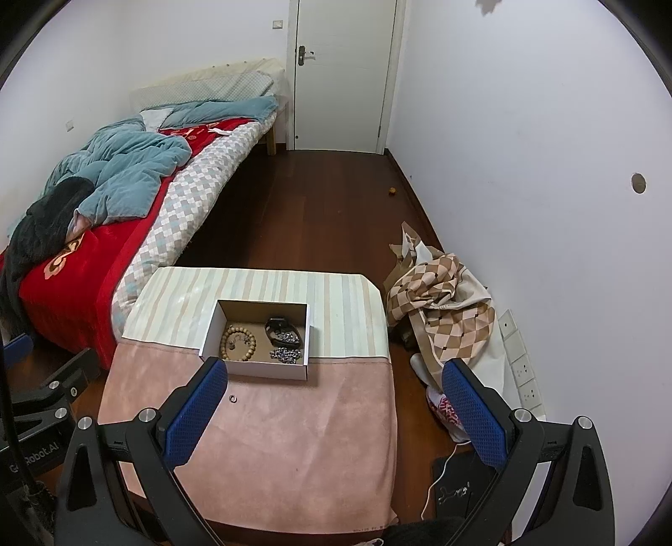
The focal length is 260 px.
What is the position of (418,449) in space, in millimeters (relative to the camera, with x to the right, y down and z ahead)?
(288, 561, 723)

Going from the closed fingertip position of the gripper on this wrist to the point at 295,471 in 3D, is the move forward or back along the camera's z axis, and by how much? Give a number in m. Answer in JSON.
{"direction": "forward", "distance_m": 0.203}

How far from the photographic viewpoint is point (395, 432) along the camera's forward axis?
0.406 m

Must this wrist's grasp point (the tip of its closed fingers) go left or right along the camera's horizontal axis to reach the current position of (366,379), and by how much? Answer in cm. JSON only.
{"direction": "right", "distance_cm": 5.6}

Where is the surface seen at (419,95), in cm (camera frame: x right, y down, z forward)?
(57.7, -129.3, 134.4)

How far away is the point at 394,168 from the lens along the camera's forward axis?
6.802ft

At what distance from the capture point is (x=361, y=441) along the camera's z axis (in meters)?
0.374

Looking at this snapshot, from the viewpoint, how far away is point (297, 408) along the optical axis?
404 mm

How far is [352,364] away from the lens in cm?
46.7

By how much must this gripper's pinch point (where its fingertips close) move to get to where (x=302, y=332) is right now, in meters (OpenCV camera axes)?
(-0.064, 0.054, 0.370)

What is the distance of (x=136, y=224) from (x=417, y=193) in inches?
63.57

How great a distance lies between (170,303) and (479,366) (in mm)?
934

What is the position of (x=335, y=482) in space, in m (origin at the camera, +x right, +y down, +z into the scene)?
(0.001, 0.312, 0.323)

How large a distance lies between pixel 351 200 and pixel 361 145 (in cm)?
96.8

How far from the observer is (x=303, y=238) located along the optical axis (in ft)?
4.535

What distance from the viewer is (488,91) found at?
0.675 metres

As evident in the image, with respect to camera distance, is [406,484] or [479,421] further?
[406,484]

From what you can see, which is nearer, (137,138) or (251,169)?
(137,138)

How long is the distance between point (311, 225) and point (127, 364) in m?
1.217

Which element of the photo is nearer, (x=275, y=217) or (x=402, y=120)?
(x=275, y=217)

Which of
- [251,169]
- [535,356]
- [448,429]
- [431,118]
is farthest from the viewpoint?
[251,169]

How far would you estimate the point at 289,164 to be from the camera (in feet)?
6.575

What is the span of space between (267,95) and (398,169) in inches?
49.82

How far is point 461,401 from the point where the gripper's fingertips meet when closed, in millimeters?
66

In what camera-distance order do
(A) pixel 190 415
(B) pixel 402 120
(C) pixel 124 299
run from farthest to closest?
(B) pixel 402 120 > (C) pixel 124 299 > (A) pixel 190 415

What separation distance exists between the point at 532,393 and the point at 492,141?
0.901 meters

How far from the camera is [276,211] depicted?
1535mm
